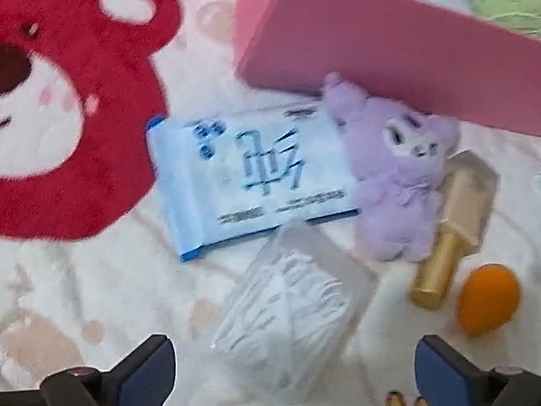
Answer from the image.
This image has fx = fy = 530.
**Drawing a vertical line through the purple plush toy, how many of the blue-and-white packet at (235, 176) and the purple plush toy lie strictly to its left in the picture: one or none? Answer in JSON.**
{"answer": "one"}

**Pick the item nearer the photo's right edge: the blue-and-white packet at (235, 176) or the purple plush toy? Answer in JSON.**
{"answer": "the purple plush toy"}

